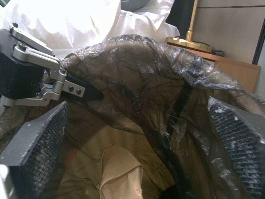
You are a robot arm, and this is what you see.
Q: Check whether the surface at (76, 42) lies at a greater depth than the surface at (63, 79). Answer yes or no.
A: Yes
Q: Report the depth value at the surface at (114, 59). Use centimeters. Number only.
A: 19.8
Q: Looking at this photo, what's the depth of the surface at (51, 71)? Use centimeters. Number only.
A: 17.0
